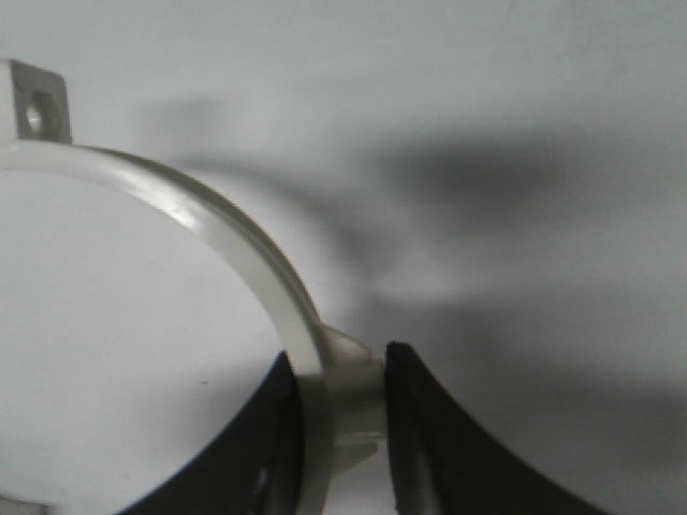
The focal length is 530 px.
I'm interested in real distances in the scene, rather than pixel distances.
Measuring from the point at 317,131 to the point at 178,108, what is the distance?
0.142 ft

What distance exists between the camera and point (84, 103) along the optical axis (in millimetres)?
164

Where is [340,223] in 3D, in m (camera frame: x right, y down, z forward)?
(0.000, -0.007, 0.161)

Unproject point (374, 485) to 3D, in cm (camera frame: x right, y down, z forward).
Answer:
(0.6, 3.9, 8.6)

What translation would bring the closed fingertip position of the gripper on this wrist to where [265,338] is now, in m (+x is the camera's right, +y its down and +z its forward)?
(-0.025, -0.005, 0.038)

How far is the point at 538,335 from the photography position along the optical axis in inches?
6.23

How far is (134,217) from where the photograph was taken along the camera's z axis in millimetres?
153

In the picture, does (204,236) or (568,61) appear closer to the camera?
(204,236)

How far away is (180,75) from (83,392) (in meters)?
0.100

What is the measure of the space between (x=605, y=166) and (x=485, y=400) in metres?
0.077

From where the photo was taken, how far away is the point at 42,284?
15.8cm

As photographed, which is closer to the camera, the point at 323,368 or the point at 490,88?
the point at 323,368

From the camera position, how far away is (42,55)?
0.166 metres

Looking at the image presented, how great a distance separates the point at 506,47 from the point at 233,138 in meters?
0.085

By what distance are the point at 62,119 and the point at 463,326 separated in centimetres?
11.9

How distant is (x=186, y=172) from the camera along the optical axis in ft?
0.535

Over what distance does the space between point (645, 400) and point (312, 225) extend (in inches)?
4.38

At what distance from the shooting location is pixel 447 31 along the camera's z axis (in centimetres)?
15.6

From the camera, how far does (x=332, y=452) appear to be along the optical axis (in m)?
0.090

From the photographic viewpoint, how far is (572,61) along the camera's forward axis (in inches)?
6.06

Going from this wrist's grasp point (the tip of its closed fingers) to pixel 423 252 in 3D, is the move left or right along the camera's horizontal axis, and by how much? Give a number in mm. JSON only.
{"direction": "right", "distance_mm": 22}

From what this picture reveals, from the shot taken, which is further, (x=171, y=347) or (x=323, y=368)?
(x=171, y=347)

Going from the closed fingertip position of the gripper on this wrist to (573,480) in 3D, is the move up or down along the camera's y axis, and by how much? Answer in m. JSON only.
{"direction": "down", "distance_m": 0.038}

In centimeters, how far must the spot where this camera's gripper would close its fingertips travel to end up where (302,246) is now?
5.7

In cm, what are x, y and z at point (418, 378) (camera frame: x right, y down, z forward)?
(1.4, 2.4, 9.6)
